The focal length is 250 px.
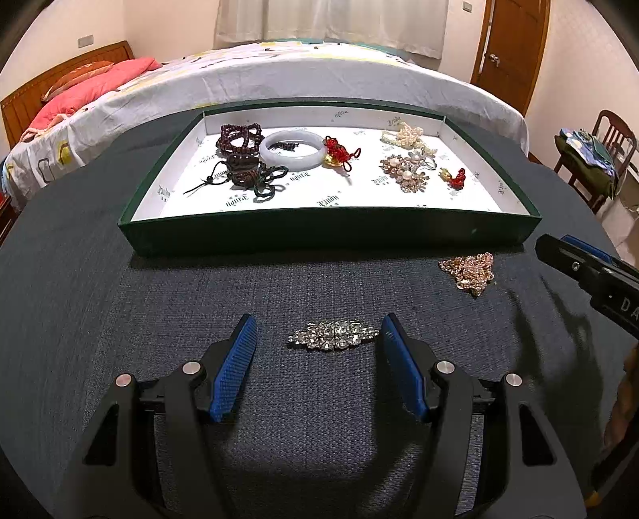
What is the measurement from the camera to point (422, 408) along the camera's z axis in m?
0.060

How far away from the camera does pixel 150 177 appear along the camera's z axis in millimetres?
159

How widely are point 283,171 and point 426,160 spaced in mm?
161

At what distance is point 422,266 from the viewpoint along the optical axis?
15.5 centimetres

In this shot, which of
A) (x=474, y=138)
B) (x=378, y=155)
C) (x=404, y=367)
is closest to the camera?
(x=404, y=367)

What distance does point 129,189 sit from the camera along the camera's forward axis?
20.1 centimetres

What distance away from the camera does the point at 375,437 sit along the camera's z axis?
0.301 feet

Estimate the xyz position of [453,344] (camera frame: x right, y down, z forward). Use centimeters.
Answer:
(7.7, 4.9, 12.1)

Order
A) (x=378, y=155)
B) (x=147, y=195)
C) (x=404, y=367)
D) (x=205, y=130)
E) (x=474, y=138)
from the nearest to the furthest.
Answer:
(x=404, y=367)
(x=147, y=195)
(x=378, y=155)
(x=205, y=130)
(x=474, y=138)

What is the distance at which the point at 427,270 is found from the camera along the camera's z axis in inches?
6.02

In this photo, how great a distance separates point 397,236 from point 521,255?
0.133 meters

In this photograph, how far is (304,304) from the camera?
0.135 meters

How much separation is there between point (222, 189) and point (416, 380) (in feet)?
0.646

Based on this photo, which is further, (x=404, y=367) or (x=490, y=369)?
(x=490, y=369)

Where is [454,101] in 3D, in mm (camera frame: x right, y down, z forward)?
(315, -366, 424)

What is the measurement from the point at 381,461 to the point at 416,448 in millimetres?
19

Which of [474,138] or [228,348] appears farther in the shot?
[474,138]

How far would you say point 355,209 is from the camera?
0.429 feet

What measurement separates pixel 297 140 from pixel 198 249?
16.8cm

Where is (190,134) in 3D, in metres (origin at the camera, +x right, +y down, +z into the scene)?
(-0.144, -0.139, 0.223)

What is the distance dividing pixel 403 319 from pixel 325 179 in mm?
135

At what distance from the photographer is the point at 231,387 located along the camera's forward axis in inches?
3.04

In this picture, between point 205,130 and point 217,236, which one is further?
point 205,130
